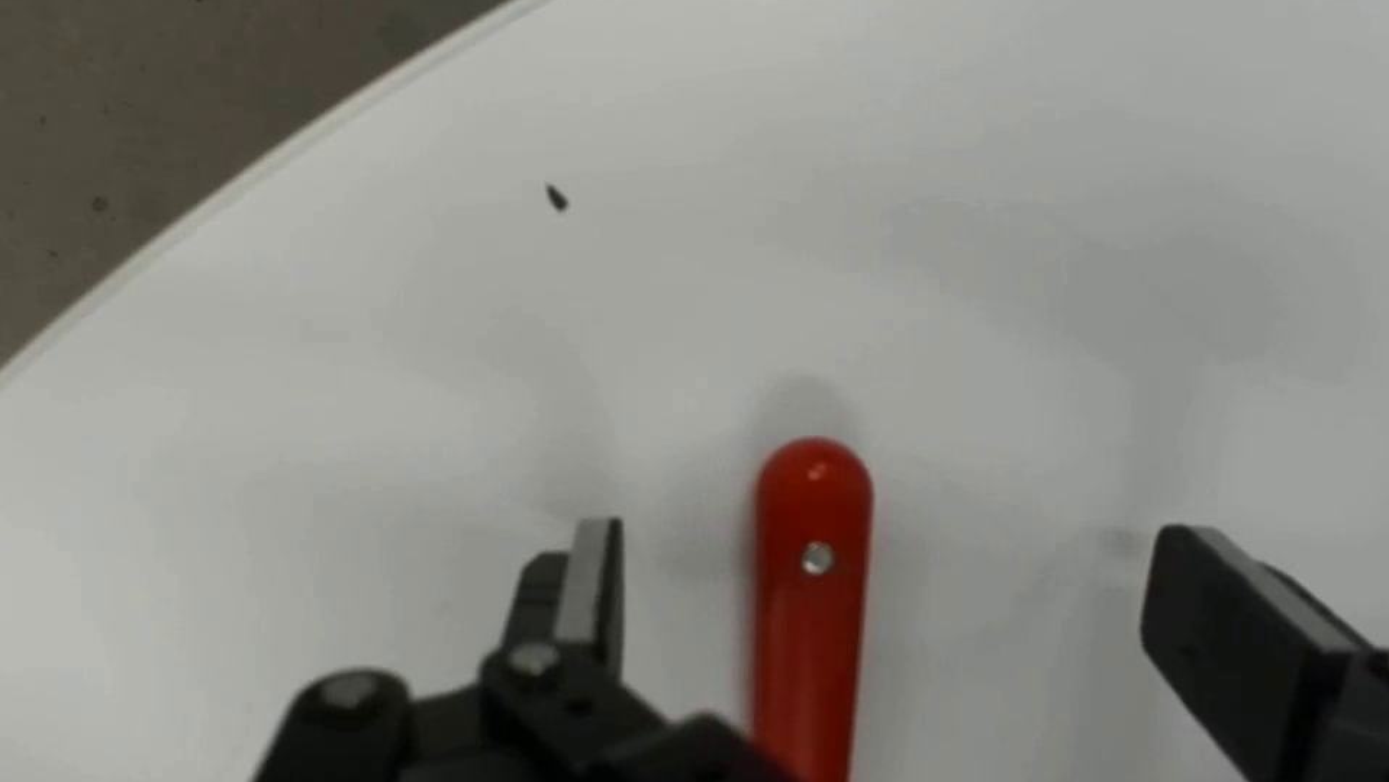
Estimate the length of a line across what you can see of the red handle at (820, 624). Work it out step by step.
Real size ≈ 1.7 cm
Opposite edges: (751, 623), (862, 625)
Size in pixels = √((862 - 751)² + (625 - 623)²) = 111 px
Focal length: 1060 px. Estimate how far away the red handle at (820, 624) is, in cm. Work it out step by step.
Distance from the camera = focal length × real size / size in pixels = 1060 × 1.7 / 111 = 16.2 cm
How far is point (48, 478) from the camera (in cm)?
16.7
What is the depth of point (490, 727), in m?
0.115
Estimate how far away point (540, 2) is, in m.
0.156
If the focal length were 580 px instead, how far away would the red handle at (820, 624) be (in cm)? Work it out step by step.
Distance from the camera = focal length × real size / size in pixels = 580 × 1.7 / 111 = 8.9 cm
